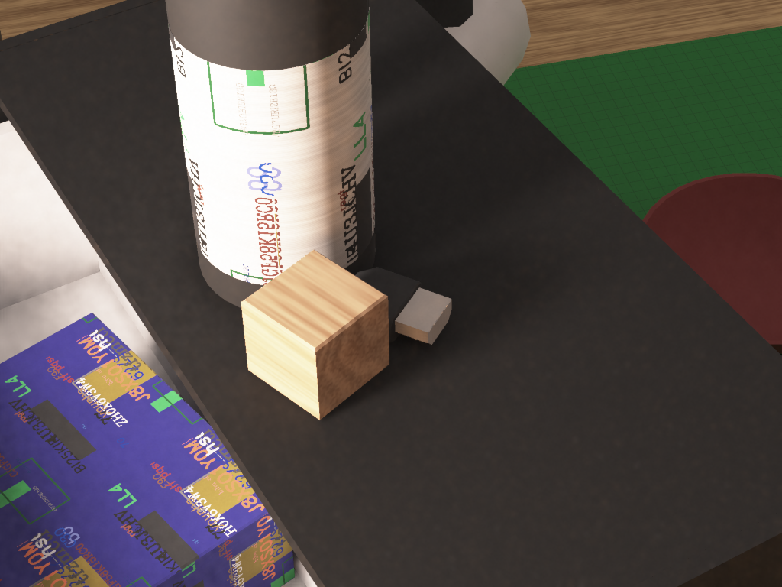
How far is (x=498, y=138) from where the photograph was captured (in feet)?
2.255

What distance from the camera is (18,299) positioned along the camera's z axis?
31.95 inches

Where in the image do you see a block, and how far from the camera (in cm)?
(316, 333), 55.9 cm

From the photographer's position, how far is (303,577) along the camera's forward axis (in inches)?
27.15

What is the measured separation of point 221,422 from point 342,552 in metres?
0.071

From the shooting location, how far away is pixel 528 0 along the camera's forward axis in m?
2.808

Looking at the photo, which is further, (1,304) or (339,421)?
(1,304)

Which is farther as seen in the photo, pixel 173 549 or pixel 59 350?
pixel 59 350

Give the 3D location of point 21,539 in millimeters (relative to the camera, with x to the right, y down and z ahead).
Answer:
(-142, 95, 644)

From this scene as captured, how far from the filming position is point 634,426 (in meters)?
0.575

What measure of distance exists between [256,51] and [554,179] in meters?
0.177

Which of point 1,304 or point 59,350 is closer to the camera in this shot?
point 59,350

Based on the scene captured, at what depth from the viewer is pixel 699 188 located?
1.033m

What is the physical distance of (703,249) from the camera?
1035mm

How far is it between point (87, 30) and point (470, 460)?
29.9 cm

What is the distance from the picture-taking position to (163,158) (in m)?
0.681

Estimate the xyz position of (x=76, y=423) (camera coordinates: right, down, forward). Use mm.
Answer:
(-129, 53, 686)

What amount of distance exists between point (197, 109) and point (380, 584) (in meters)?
0.169
